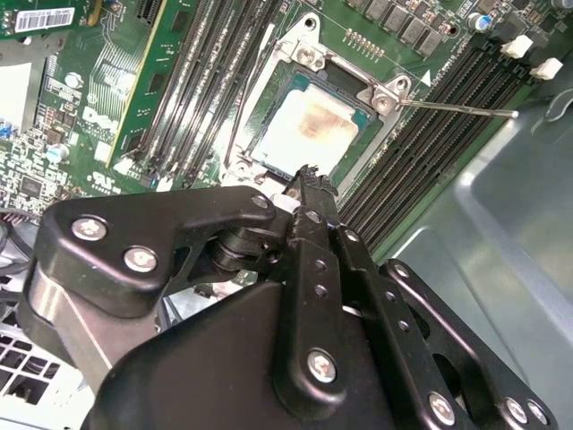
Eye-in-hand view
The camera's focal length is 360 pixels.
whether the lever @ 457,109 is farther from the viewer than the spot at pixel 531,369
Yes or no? yes
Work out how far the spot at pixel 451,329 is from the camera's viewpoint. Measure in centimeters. 10.1 centimeters
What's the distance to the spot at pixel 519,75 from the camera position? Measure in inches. 6.6 inches
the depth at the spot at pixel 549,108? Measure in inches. 6.8 inches
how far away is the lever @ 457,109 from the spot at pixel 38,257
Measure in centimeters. 19.4 centimeters
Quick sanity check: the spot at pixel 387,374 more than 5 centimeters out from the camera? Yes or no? yes
